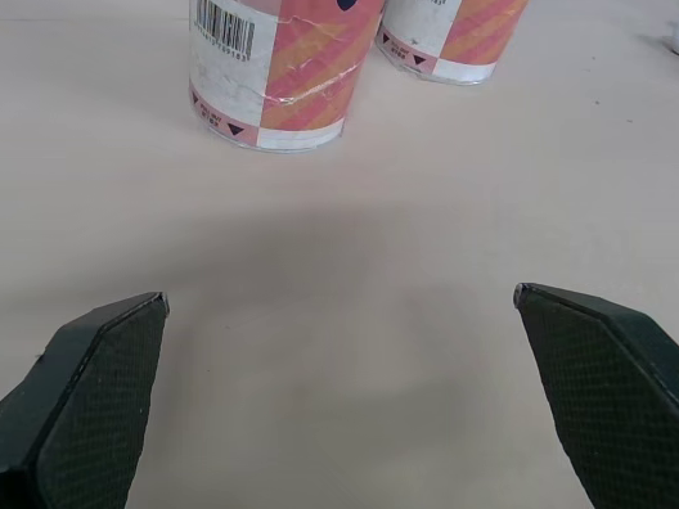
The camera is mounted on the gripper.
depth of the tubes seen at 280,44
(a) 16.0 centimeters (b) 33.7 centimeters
a
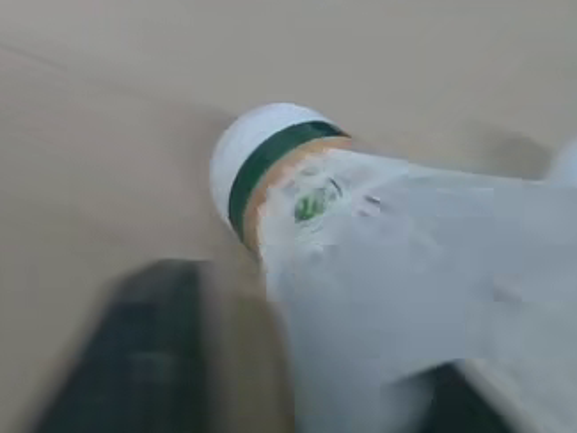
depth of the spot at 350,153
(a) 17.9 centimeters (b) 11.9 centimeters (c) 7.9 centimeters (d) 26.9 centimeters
b
